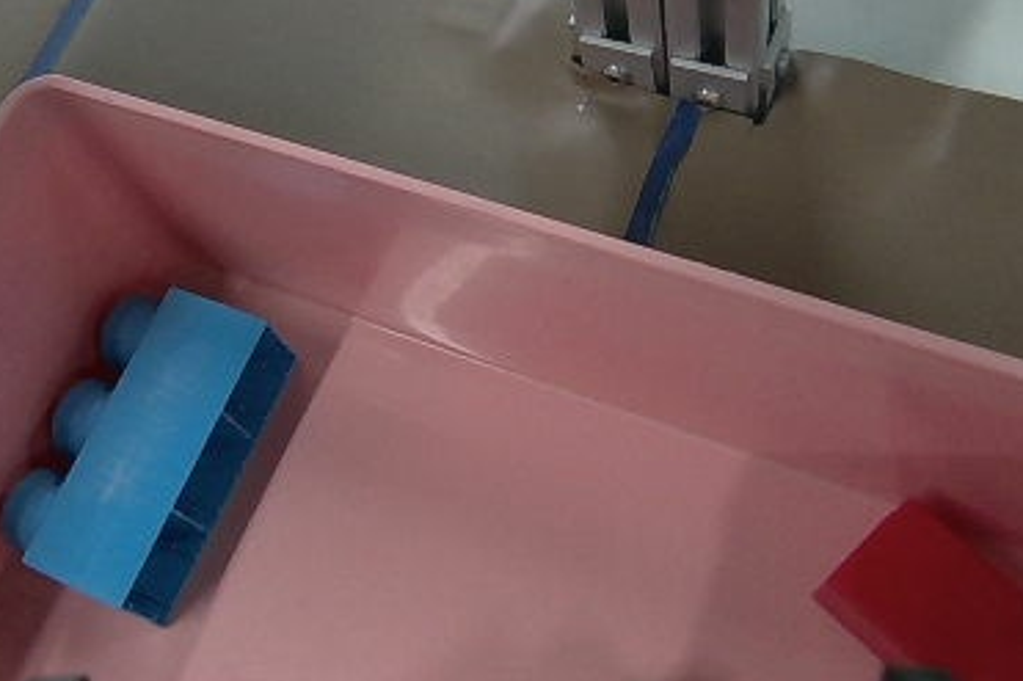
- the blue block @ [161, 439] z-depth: 38.4 cm
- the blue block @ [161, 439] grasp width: 6.0 cm
